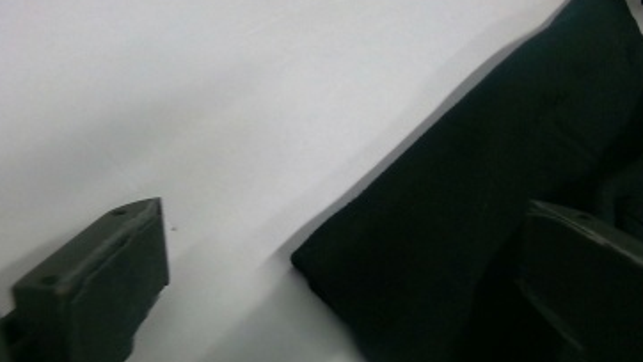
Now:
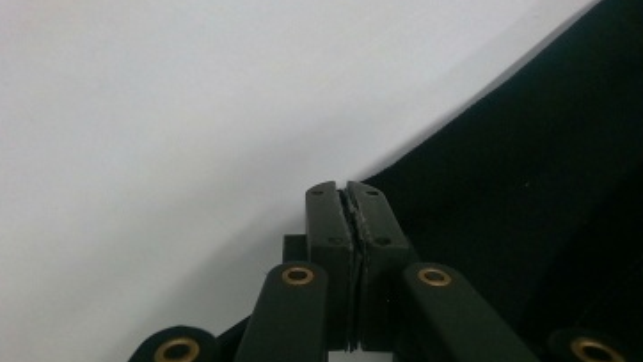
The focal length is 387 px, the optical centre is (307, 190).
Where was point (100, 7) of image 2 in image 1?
out of view
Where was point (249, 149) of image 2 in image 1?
[154, 86]
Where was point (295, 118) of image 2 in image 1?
[214, 62]
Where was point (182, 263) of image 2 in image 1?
[46, 210]
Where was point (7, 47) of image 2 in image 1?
out of view
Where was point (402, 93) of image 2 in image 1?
[330, 62]
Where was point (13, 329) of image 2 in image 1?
out of view
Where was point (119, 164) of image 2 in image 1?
out of view
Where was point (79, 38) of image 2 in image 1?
out of view
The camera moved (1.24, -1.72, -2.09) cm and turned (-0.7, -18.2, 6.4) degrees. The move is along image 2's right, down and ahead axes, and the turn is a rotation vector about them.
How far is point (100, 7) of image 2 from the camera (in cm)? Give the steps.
Match in image 1: out of view, so can't triangulate
Depth by eye ≈ 20.5 cm
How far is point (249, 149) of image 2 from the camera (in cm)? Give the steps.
Match in image 1: (154, 86)
Lens distortion: small
Without the rotation = (154, 86) rotated by (0.7, 18.2, -6.4) degrees = (274, 99)
Shift in y = 99 - 149 = -50 px
Pixels from centre = 99 - 190 = -91 px
Depth = (focal length * move down - pixels from centre * move ahead) / shift = (387 * (-1.72) - (-91) * (-2.09)) / (-50) = (-665.64 - 190.19) / (-50) = -855.83 / (-50) = 17.1 cm
